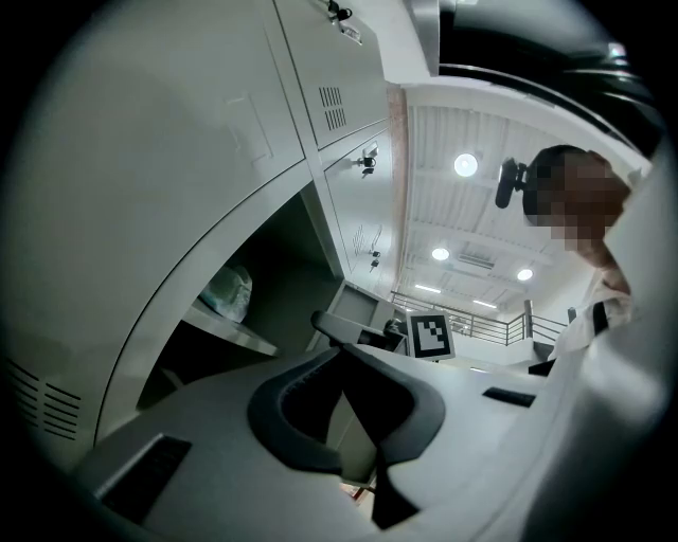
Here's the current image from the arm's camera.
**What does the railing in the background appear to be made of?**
The railing appears to be made of metal.

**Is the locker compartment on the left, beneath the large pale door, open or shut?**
It is open.

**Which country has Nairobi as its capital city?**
Nairobi is the capital city of Kenya.

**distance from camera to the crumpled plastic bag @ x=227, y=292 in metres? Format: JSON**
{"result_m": 0.26}

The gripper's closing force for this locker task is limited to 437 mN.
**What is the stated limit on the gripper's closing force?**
437 mN

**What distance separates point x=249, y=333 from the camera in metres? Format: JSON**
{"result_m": 0.25}

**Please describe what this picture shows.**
A fisheye view from a gripper with dark, curved jaws shows pale lockers on the left, a person with a blurred face on the right, and a high ceiling with round lights above.

